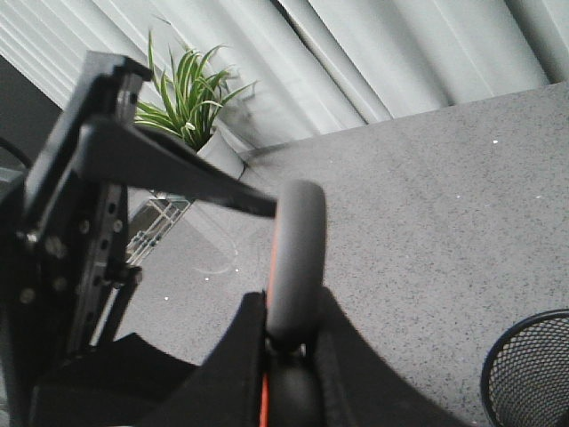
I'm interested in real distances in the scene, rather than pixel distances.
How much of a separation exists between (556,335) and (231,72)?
878 mm

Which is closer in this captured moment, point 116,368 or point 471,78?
point 116,368

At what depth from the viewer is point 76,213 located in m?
0.18

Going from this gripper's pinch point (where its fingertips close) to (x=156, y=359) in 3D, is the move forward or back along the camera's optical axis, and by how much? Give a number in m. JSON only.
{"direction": "forward", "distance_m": 0.070}

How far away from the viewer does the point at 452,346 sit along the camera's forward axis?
392 millimetres

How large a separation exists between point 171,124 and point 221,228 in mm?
318

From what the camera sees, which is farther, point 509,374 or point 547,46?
point 547,46

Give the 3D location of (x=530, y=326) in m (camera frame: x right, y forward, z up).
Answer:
(0.143, 0.260, -0.073)

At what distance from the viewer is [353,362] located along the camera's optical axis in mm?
78

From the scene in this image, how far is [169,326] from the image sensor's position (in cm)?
81.5

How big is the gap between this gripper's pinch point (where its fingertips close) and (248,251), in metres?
0.70

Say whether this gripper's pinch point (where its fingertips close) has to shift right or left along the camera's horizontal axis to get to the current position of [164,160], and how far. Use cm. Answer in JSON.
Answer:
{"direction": "left", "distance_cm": 4.8}

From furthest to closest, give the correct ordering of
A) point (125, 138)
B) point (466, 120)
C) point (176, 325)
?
point (176, 325) > point (466, 120) > point (125, 138)

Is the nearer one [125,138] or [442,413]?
[442,413]

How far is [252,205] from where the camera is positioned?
165 mm

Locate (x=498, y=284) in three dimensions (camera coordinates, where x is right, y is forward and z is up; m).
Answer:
(0.195, 0.407, -0.074)

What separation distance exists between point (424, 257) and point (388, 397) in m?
0.45

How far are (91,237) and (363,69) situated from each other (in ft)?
2.12

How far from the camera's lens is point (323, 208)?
9.7 centimetres

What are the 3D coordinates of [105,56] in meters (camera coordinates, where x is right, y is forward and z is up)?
(-0.068, 0.164, 0.055)

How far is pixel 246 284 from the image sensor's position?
72.8 centimetres

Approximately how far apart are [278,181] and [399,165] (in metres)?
0.35

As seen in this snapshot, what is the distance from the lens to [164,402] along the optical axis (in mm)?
68

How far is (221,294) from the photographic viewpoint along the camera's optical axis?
763mm

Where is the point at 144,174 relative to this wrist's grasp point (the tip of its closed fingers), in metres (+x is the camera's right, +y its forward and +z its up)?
(-0.056, 0.051, 0.043)

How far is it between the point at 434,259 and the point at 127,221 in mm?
363

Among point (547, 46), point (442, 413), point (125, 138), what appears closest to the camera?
point (442, 413)
